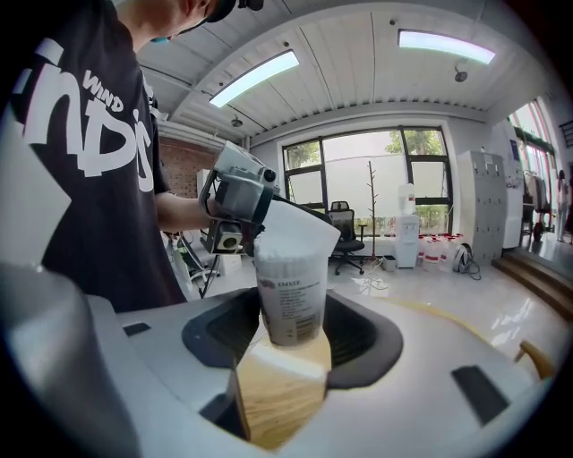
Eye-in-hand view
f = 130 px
what is distance of the surface at (318, 199) to the camera
Use m.
2.90
Tell me whether the surface at (310, 152) is closer to the camera than the surface at (383, 185).
no
I'd like the distance from the camera to the surface at (339, 190). Use m.
2.67
How far off is the surface at (391, 168) from whoever took this picture? Use m.
2.16
How far is it from the surface at (243, 273) over to the surface at (414, 207)? Use m.
2.97
